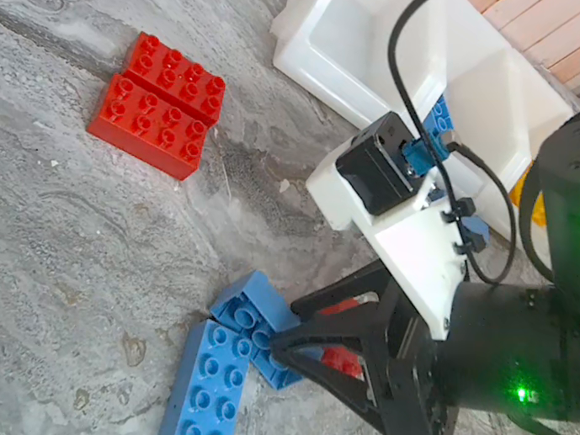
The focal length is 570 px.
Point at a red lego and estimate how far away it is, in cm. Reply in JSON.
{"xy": [155, 119], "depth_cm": 33.9}
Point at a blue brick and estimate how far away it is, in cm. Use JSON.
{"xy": [205, 400], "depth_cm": 29.2}
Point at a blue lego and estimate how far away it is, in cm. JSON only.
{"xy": [251, 308], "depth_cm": 32.5}
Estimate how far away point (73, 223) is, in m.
0.302
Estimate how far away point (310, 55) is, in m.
0.425
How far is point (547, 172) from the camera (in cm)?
21.5
